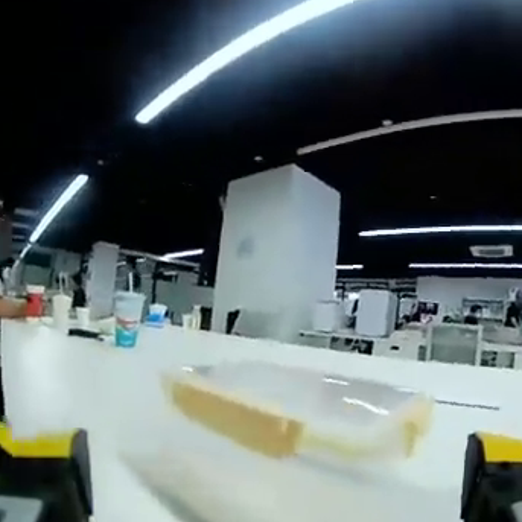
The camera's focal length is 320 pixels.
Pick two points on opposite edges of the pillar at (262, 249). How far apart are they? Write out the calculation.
Actual span ≈ 142.1 cm
Endpoints: (219, 244), (336, 258)
Span in the image = √((336 − 219)² + (258 − 244)²) = 118 px
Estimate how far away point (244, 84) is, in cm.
227.1
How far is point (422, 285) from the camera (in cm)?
576.8
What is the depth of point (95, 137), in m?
2.953
